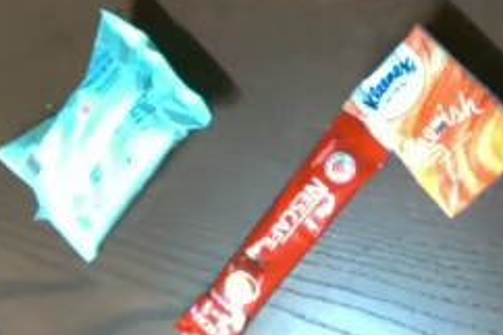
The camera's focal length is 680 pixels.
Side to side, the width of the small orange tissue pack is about 5cm.
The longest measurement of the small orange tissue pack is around 7cm.
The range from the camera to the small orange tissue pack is 29cm.
